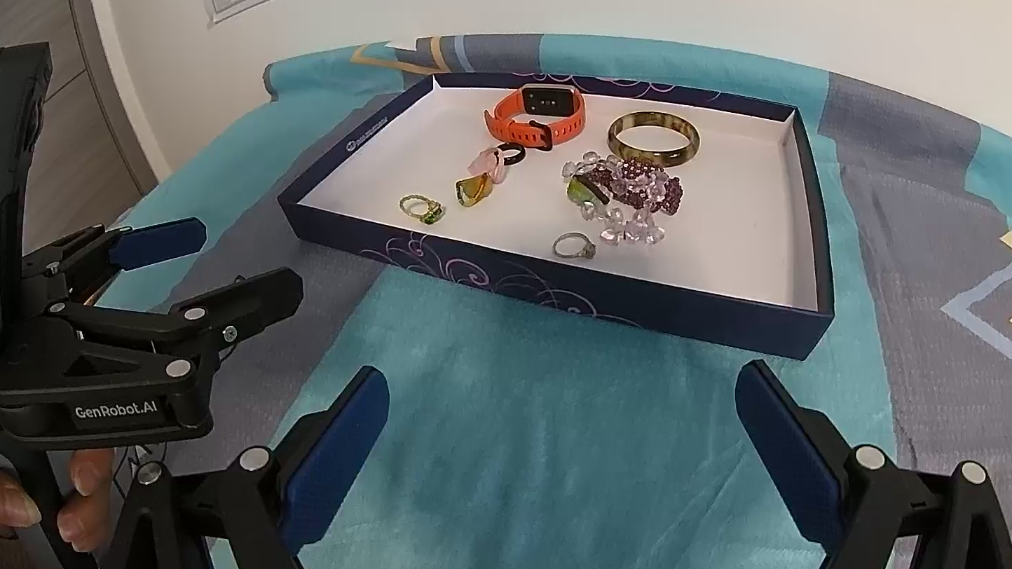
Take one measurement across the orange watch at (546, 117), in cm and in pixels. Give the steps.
True size: about 7.0 cm
Edges: (484, 117), (584, 117)
Apparent size = 584 - 484 = 100 px
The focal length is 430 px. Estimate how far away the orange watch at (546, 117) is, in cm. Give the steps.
Depth = focal length * true size / apparent size = 430 * 7.0 / 100 = 30.1 cm
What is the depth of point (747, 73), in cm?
30.8
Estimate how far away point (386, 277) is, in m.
0.212
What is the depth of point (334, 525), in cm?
11.9
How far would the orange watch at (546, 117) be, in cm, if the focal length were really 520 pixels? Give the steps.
Depth = focal length * true size / apparent size = 520 * 7.0 / 100 = 36.4 cm
